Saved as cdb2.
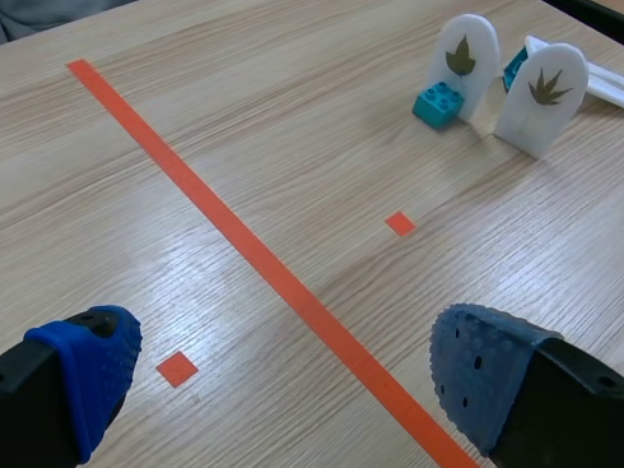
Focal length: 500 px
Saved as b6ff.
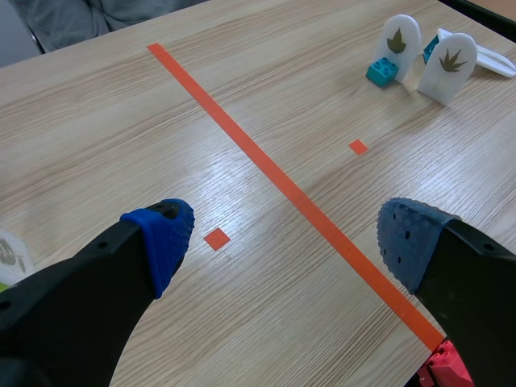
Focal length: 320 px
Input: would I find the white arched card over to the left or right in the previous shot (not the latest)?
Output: right
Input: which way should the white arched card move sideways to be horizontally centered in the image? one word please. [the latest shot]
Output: left
